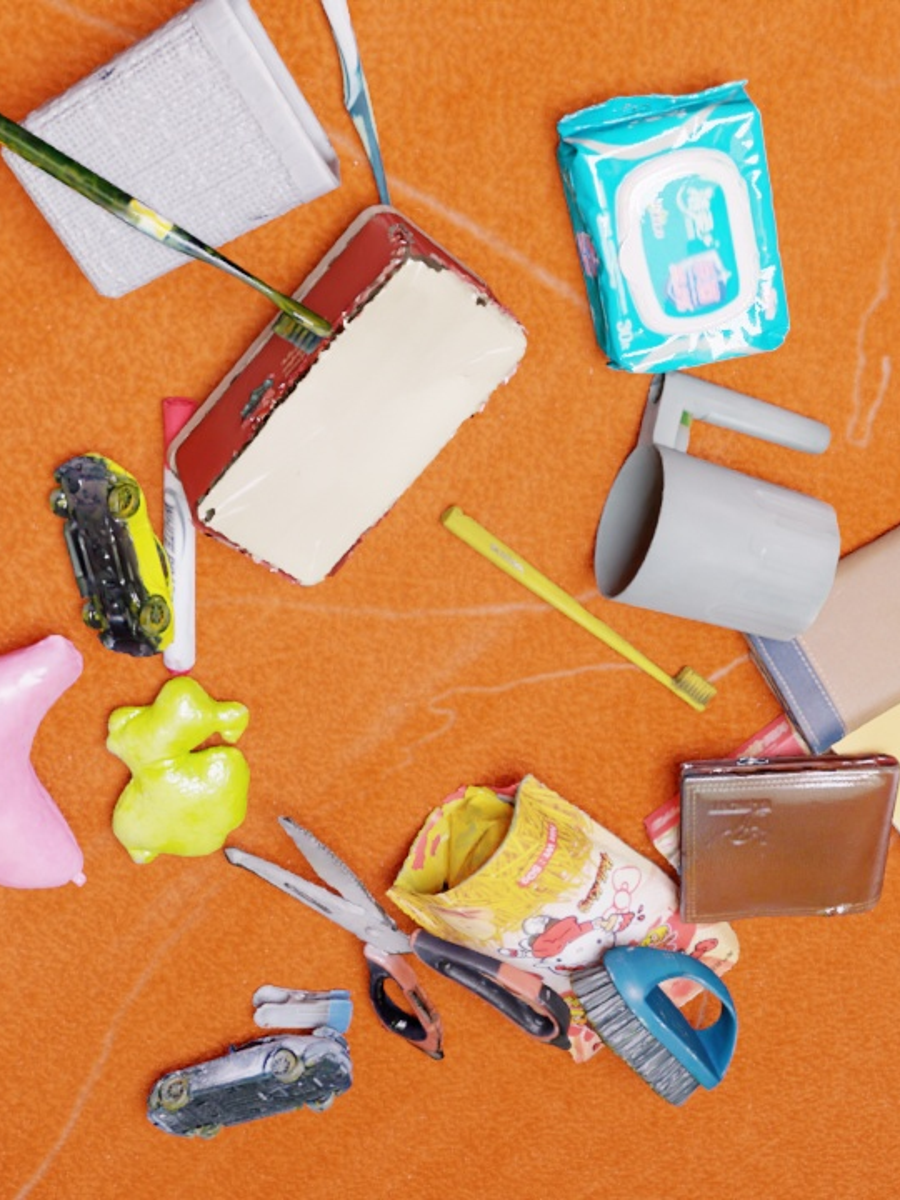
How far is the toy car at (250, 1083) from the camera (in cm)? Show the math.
Edge pixels: (147, 1109), (351, 1060)
Physical span across the line of sight ≈ 12.2 cm
Apparent span = √((351 − 147)² + (1109 − 1060)²) = 210 px
Focal length ≈ 1530 px
Distance from the camera = focal length × physical span ÷ apparent span = 1530 × 12.2 ÷ 210 = 88.9 cm
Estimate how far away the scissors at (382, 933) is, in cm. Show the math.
Edge pixels: (240, 849), (547, 1042)
Physical span across the line of sight ≈ 20.3 cm
Apparent span = √((547 − 240)² + (1042 − 849)²) = 363 px
Distance from the camera = focal length × physical span ÷ apparent span = 1530 × 20.3 ÷ 363 = 85.6 cm
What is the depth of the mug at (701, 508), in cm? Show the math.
Edge pixels: (613, 481), (839, 556)
Physical span across the line of sight ≈ 12.3 cm
Apparent span = √((839 − 613)² + (556 − 481)²) = 238 px
Distance from the camera = focal length × physical span ÷ apparent span = 1530 × 12.3 ÷ 238 = 79.1 cm
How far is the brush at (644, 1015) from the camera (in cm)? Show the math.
Edge pixels: (605, 954), (725, 1072)
Physical span across the line of sight ≈ 9.7 cm
Apparent span = √((725 − 605)² + (1072 − 954)²) = 168 px
Distance from the camera = focal length × physical span ÷ apparent span = 1530 × 9.7 ÷ 168 = 88.3 cm
